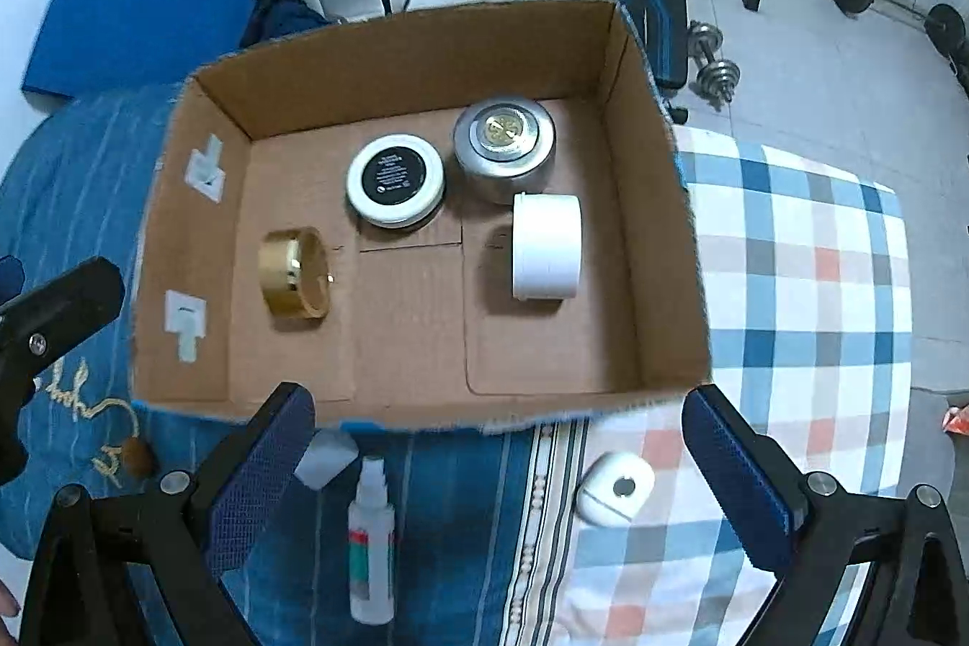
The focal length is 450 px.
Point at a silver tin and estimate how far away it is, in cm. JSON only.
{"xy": [503, 150], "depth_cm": 26.1}
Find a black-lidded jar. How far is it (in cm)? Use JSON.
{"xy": [396, 177], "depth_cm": 28.9}
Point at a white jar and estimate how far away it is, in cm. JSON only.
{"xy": [546, 245], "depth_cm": 23.0}
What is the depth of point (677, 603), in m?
0.225
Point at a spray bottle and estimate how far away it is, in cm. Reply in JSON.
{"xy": [371, 546], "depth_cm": 23.2}
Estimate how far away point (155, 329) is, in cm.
21.5
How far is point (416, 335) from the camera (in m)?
0.285
